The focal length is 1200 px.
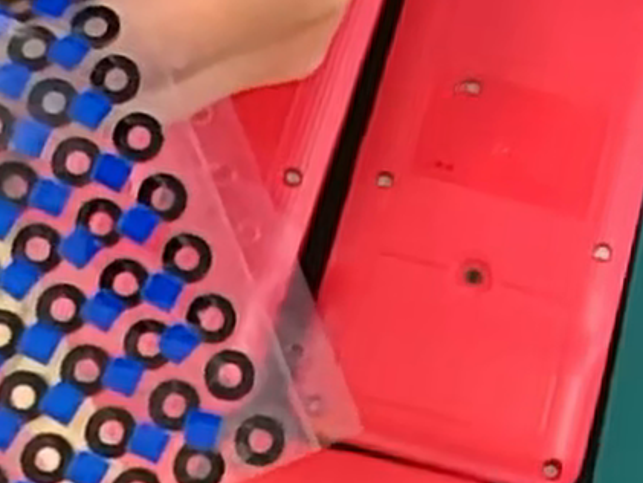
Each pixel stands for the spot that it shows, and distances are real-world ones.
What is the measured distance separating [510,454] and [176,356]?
0.087 meters

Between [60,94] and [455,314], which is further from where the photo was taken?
[455,314]

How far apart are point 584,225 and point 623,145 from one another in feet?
0.068

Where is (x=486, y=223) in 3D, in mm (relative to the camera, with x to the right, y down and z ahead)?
(35, -4, 255)

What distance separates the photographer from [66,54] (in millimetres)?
191

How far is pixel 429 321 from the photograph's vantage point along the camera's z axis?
0.250 meters

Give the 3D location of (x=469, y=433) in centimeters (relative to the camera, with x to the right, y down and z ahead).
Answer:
(3.0, 3.9, 24.4)

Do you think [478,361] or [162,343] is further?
[478,361]

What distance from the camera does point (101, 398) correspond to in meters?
0.186

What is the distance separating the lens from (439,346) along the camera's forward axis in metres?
0.249

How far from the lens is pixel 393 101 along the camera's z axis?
26.1 cm

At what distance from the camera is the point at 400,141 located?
0.259m

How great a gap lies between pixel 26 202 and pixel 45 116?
13 mm

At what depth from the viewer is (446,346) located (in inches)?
9.78

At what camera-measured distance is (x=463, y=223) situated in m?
0.255

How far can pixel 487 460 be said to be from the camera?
244 millimetres

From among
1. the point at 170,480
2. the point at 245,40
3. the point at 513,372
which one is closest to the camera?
the point at 170,480

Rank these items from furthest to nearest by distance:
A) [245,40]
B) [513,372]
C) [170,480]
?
[513,372] → [245,40] → [170,480]

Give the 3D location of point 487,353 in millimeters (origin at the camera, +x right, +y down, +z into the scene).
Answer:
(34, 23, 247)

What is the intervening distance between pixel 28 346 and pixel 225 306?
3.0 cm
